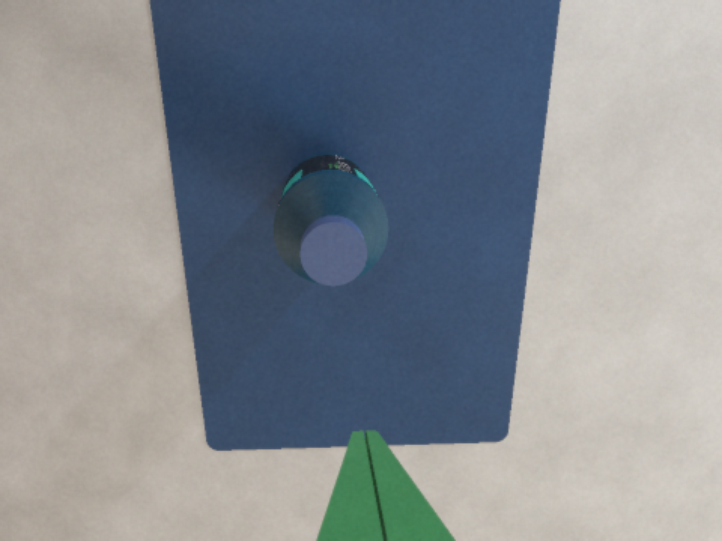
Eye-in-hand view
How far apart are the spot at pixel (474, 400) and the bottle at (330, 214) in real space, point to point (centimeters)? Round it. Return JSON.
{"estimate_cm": 25}

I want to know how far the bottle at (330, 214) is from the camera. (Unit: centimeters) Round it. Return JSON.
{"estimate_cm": 23}

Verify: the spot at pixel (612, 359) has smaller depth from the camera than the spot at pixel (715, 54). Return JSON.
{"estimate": false}

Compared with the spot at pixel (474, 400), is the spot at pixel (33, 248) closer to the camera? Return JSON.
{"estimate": true}

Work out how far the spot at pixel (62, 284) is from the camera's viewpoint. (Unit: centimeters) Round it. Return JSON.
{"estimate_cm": 35}

